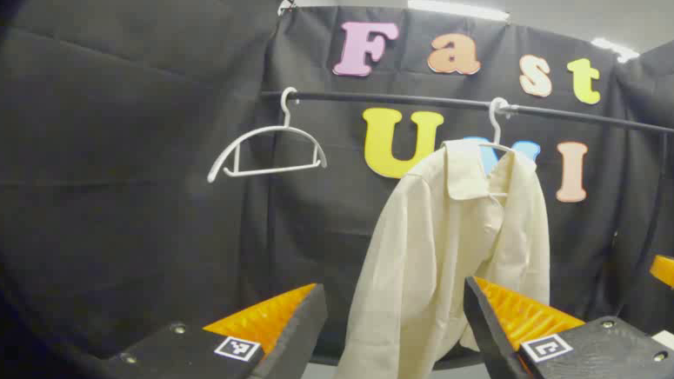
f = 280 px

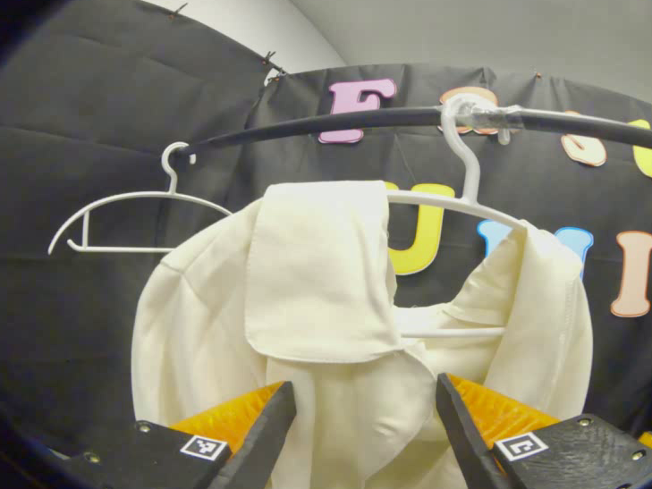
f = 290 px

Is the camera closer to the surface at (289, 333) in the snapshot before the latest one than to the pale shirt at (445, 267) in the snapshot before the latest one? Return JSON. {"answer": true}
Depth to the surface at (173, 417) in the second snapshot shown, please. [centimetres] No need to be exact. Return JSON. {"answer_cm": 14}
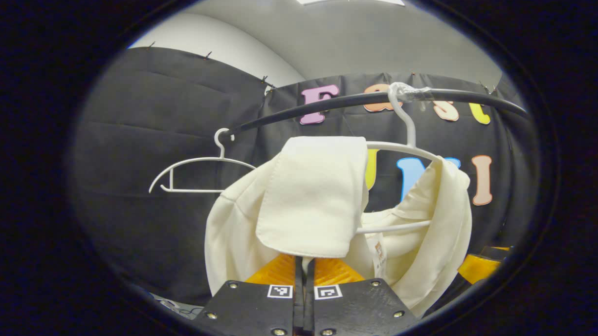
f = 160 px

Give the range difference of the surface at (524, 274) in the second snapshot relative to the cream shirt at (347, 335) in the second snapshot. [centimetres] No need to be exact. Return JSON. {"answer_cm": 6}
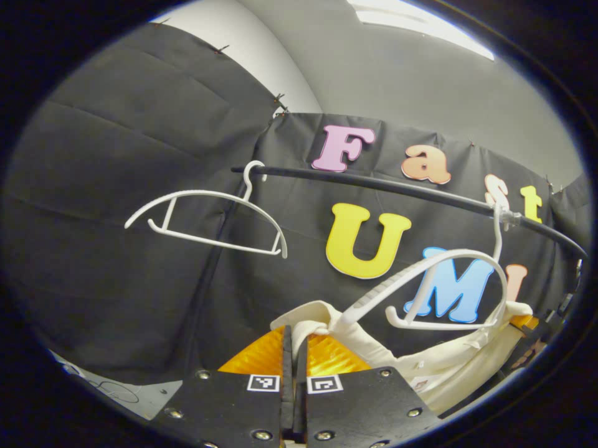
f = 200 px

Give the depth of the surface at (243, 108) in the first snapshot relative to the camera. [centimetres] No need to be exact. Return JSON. {"answer_cm": 116}
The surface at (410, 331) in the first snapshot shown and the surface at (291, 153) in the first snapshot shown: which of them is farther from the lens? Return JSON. {"answer": "surface at (291, 153) in the first snapshot shown"}
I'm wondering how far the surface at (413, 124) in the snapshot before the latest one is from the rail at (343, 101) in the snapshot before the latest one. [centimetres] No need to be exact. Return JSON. {"answer_cm": 11}
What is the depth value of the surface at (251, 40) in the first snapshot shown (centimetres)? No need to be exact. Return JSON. {"answer_cm": 109}
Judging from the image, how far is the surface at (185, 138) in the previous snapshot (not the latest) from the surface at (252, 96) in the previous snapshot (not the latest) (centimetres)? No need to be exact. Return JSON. {"answer_cm": 67}
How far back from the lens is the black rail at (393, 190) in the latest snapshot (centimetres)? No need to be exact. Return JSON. {"answer_cm": 32}
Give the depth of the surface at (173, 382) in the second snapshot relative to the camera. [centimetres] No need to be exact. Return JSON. {"answer_cm": 15}
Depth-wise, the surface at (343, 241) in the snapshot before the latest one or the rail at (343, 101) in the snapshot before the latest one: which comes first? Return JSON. {"answer": "surface at (343, 241) in the snapshot before the latest one"}
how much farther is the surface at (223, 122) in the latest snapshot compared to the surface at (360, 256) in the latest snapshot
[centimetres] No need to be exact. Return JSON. {"answer_cm": 19}
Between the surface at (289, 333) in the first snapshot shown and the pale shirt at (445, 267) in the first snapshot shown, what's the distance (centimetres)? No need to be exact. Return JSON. {"answer_cm": 38}
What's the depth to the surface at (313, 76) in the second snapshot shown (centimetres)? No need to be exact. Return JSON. {"answer_cm": 108}
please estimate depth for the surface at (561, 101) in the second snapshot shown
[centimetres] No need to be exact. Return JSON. {"answer_cm": 63}
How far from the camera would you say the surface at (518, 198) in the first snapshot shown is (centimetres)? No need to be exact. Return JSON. {"answer_cm": 48}
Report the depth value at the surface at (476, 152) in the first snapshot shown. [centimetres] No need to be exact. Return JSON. {"answer_cm": 41}
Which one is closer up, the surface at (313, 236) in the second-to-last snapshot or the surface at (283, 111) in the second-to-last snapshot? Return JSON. {"answer": "surface at (313, 236) in the second-to-last snapshot"}
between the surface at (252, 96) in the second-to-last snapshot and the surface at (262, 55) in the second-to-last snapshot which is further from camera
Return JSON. {"answer": "surface at (262, 55) in the second-to-last snapshot"}
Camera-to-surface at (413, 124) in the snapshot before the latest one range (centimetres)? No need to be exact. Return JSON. {"answer_cm": 14}
